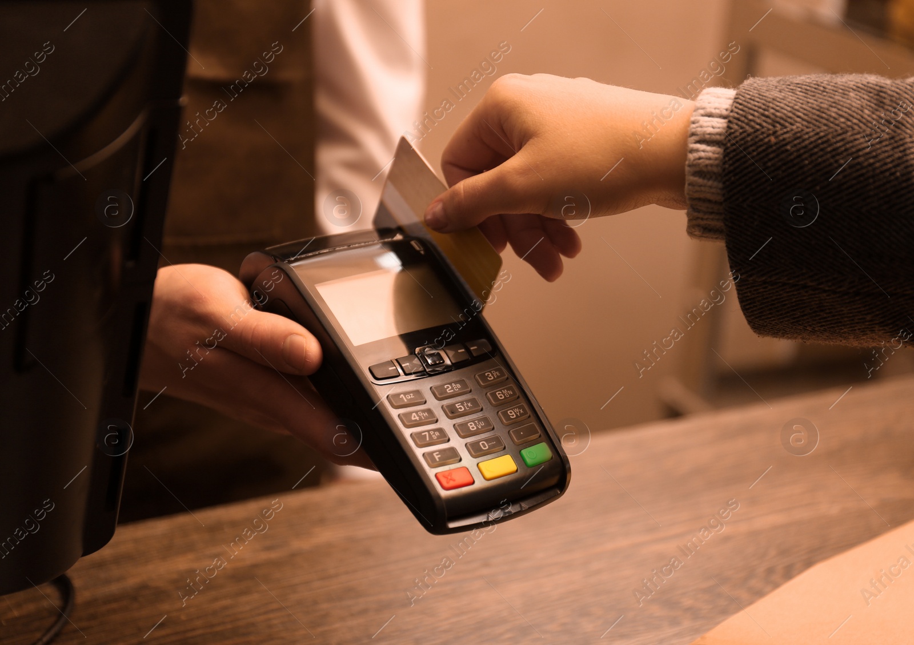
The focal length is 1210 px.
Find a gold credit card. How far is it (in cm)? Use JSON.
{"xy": [411, 210], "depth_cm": 62.4}
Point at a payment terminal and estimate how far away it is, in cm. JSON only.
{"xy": [416, 375], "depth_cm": 56.0}
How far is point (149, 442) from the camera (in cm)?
92.3
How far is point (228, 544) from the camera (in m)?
0.652
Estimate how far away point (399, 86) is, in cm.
93.0
